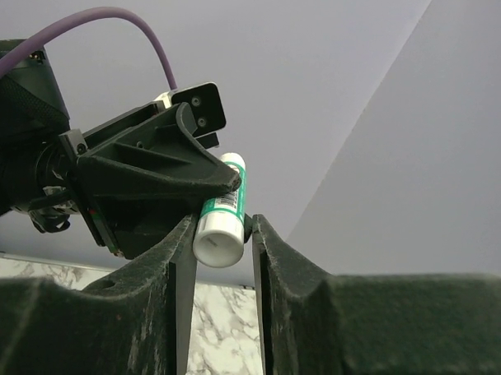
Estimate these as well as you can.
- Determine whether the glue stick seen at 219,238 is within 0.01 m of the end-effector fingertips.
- No.
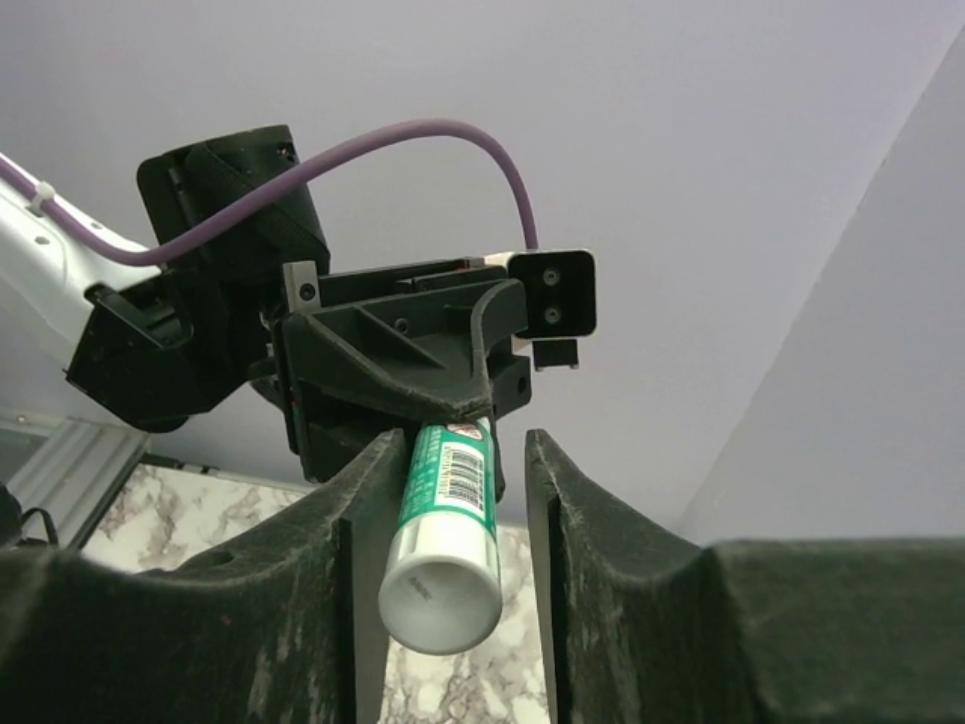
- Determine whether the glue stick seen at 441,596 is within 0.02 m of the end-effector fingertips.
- No.
